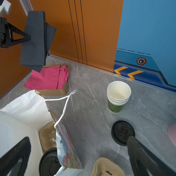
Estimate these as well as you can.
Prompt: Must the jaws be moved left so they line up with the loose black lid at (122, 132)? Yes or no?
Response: No

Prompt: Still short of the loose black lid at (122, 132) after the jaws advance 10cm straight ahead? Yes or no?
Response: Yes

